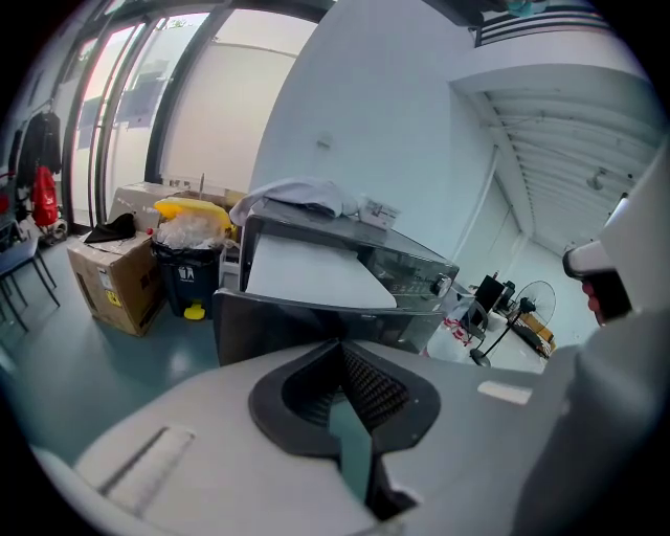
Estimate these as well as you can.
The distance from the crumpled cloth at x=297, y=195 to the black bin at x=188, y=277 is 30.4 inches.
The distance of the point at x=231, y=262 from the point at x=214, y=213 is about 31.8 inches.
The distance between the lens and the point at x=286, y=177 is 34.7 inches.
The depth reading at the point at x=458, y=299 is 52.5 inches.
